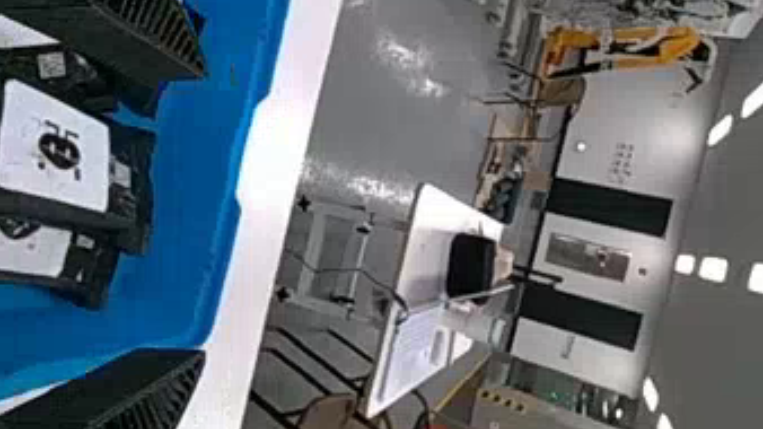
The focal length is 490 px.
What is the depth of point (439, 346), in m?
1.664
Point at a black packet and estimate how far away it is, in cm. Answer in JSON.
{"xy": [62, 260], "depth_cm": 30.0}
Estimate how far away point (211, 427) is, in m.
0.540
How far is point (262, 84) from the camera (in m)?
0.375
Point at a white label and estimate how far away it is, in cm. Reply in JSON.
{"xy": [53, 156], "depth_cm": 25.8}
